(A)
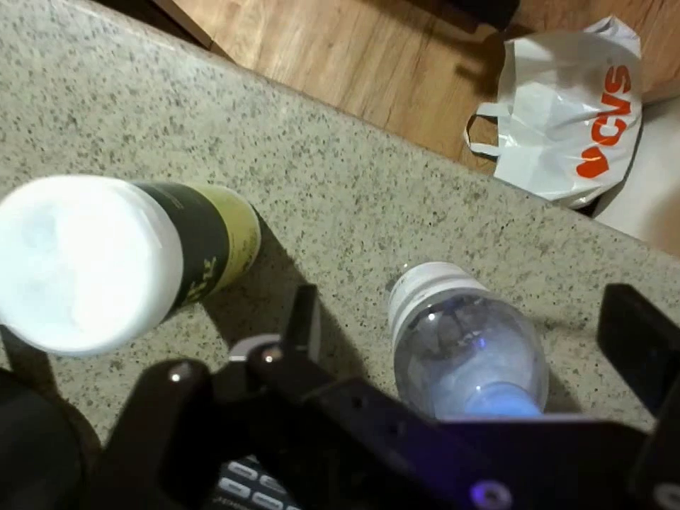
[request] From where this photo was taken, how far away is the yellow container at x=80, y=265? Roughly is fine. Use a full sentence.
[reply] In this image, the depth of the yellow container at x=80, y=265 is roughly 242 mm.
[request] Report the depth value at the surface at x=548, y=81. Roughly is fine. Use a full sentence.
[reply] From where the picture was taken, the surface at x=548, y=81 is about 1023 mm away.
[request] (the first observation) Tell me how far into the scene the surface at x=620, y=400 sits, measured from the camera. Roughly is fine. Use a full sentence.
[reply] The distance from the camera to the surface at x=620, y=400 is 447 mm.
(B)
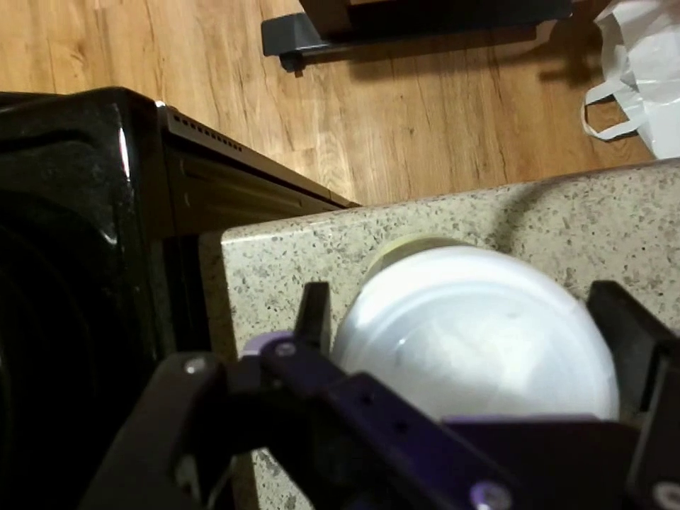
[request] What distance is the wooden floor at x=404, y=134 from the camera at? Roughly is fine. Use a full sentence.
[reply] Looking through the camera, the wooden floor at x=404, y=134 is about 1201 mm away.
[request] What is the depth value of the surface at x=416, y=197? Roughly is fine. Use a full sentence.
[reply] Seen from the camera, the surface at x=416, y=197 lies at a depth of 1197 mm.
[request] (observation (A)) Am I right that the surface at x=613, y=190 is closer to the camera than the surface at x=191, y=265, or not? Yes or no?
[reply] no
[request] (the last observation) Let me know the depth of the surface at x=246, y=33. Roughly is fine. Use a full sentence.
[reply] The range from the camera to the surface at x=246, y=33 is 1266 mm.
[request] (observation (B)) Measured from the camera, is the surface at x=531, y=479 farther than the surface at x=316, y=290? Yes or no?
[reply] no
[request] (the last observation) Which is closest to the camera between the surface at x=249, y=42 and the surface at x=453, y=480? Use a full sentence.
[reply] For the surface at x=249, y=42 versus the surface at x=453, y=480, closer to the camera is the surface at x=453, y=480.
